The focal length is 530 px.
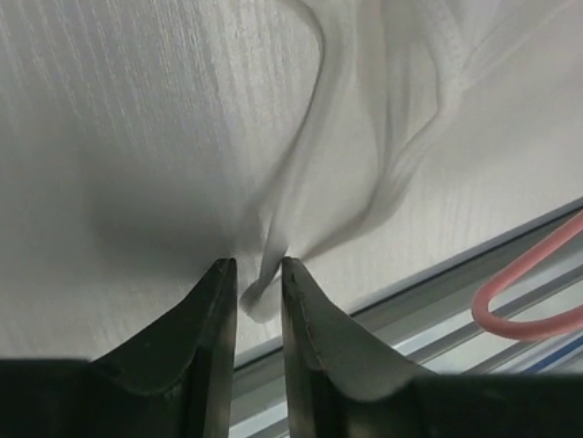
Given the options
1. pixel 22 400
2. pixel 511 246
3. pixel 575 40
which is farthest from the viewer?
pixel 511 246

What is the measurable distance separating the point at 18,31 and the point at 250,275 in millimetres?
88

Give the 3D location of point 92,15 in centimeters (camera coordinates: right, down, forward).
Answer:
(-4.0, -4.1, 10.1)

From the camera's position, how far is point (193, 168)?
0.129m

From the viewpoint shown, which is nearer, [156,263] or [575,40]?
[156,263]

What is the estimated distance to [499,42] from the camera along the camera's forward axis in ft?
0.524

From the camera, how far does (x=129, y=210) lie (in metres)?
0.125

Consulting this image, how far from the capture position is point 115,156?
117 millimetres

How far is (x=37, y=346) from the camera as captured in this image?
13.1 centimetres

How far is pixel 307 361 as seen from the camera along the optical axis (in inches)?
3.20

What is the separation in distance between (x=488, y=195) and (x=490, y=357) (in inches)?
3.61

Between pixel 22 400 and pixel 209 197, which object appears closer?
pixel 22 400

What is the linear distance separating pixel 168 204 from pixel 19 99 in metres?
0.042

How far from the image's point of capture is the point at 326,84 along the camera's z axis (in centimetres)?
13.4

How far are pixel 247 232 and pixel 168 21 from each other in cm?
6.1

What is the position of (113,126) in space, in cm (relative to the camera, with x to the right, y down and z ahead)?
(-3.9, -2.0, 11.4)

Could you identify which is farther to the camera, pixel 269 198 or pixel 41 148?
pixel 269 198

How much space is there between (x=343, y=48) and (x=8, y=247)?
9.2 centimetres

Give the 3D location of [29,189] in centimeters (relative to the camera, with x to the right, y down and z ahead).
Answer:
(-5.7, -0.6, 11.1)

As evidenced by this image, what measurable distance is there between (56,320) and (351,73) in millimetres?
98

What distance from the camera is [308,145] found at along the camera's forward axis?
0.142 metres

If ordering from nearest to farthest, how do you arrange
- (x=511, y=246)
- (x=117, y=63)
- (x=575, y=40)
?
(x=117, y=63) → (x=575, y=40) → (x=511, y=246)

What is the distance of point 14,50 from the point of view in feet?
0.319
